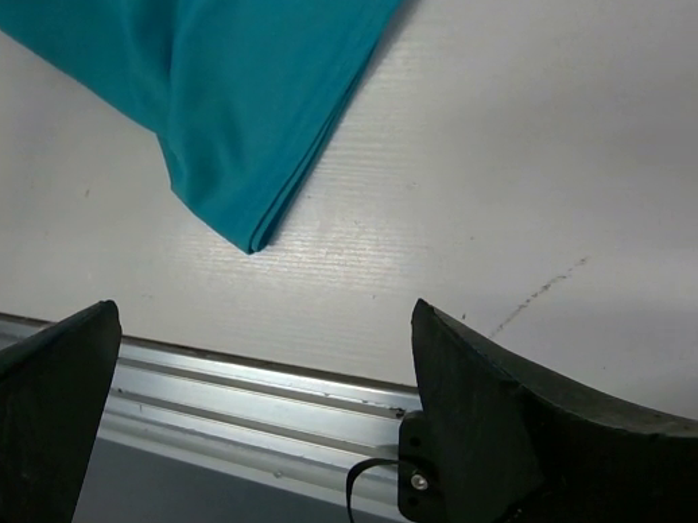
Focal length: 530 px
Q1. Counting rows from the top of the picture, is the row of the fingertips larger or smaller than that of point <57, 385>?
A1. Smaller.

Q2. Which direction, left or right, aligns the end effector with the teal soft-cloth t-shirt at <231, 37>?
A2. Left.

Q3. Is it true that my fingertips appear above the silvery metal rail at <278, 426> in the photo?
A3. Yes.

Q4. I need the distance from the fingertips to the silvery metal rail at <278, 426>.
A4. 235 mm.

